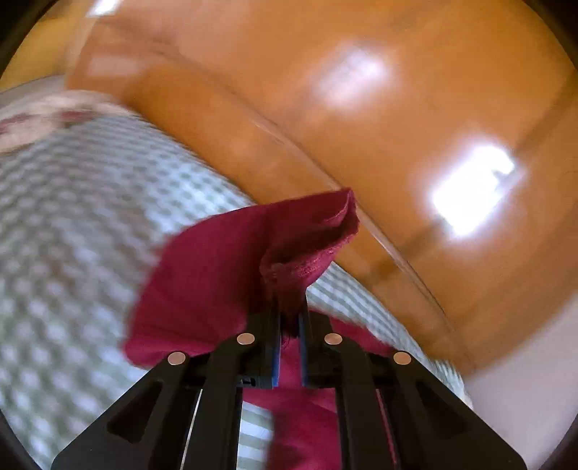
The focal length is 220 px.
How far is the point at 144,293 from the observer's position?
18.8 centimetres

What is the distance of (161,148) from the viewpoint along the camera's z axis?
0.324 m

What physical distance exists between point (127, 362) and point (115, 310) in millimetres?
51

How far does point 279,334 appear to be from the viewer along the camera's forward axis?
82mm

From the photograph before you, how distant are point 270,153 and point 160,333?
37.6 cm

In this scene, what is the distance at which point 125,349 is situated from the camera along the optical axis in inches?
5.59

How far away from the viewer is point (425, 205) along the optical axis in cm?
41.7

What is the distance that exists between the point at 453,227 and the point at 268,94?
0.501 metres

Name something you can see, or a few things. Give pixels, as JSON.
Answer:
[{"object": "red garment", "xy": [224, 275]}, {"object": "floral cover", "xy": [33, 119]}, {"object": "checked sheet", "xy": [72, 224]}]

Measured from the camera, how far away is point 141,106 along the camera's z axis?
1.268 feet

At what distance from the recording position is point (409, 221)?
44.3cm

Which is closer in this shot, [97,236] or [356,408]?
[356,408]

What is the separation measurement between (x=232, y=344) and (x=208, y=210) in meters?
0.289

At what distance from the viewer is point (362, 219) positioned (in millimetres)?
465

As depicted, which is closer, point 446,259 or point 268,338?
point 268,338

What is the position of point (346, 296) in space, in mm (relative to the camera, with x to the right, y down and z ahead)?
(122, 119, 446)

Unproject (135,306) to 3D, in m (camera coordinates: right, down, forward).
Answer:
(-0.151, 0.066, 0.174)

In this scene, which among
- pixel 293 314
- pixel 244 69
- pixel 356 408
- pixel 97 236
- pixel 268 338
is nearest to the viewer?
pixel 356 408
